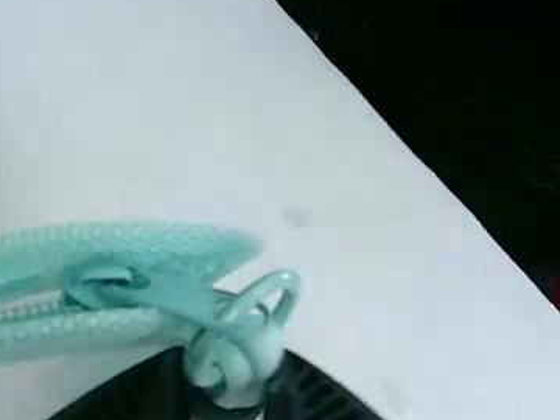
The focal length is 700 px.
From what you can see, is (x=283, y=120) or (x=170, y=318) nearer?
(x=170, y=318)

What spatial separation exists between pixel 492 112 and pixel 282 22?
10.69 inches

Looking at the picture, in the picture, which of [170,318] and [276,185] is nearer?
[170,318]

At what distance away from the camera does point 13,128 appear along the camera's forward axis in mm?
353

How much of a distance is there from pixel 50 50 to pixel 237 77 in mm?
114

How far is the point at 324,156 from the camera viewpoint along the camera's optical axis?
0.447m

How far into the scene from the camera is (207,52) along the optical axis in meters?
0.439

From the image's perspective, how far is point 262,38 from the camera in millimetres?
466

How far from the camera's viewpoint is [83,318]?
0.141 meters

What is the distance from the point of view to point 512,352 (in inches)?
17.64

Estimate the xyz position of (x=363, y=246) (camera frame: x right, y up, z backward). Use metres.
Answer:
(0.050, -0.022, -0.429)

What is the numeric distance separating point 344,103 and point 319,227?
10.0 centimetres

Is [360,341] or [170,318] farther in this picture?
[360,341]

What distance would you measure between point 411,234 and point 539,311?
0.104 m

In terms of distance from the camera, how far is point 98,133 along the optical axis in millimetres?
376

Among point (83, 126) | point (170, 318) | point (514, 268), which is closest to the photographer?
point (170, 318)

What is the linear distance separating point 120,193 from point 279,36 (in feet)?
0.565

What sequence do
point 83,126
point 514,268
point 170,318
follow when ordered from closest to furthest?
point 170,318, point 83,126, point 514,268

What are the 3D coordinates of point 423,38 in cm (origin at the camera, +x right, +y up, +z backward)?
(13.0, 15.5, -66.1)

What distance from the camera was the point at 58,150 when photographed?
360 millimetres

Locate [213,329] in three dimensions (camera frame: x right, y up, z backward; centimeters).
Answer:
(-1.3, -2.3, -13.4)

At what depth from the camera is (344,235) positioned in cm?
42.6

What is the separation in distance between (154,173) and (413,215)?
0.174m
